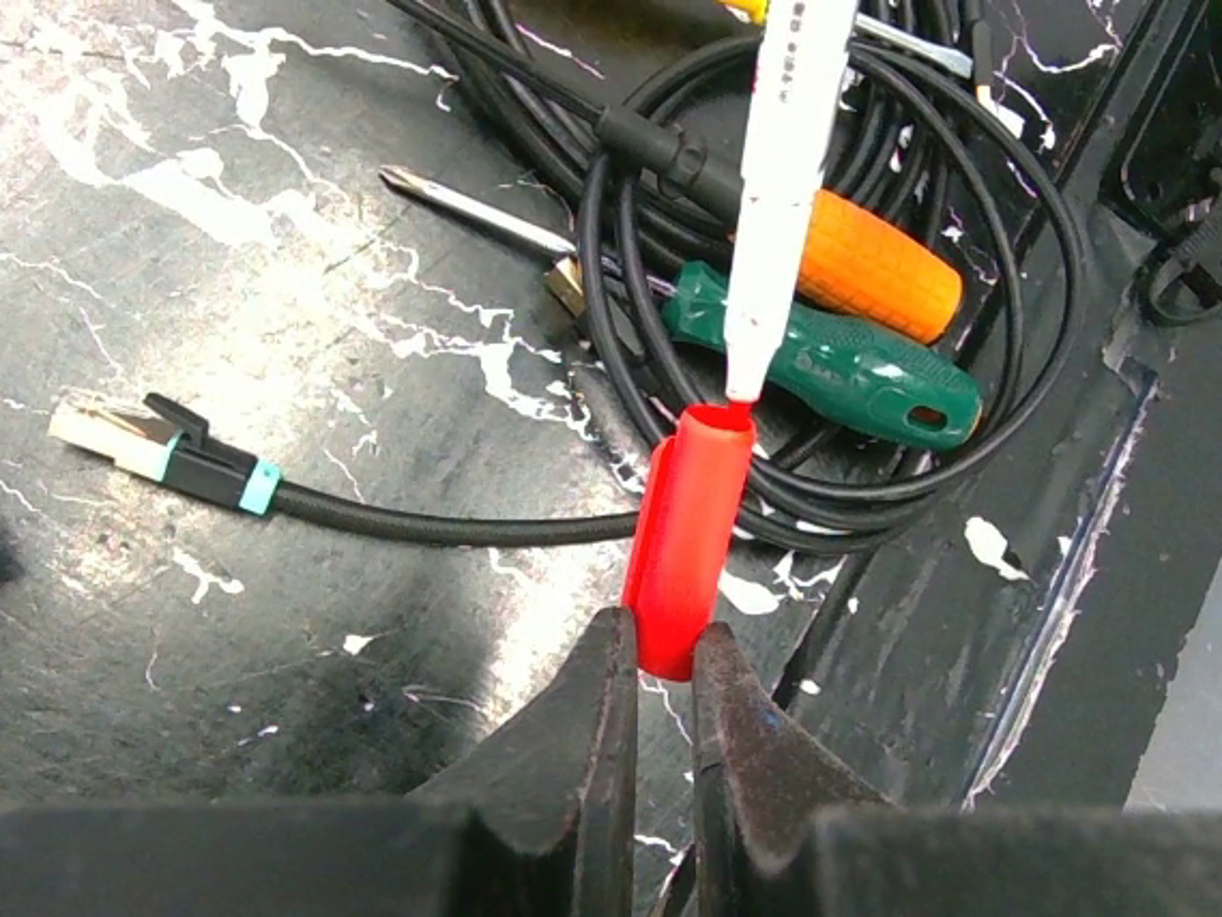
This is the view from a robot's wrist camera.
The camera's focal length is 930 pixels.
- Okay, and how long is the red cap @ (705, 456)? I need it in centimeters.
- 4.1 cm
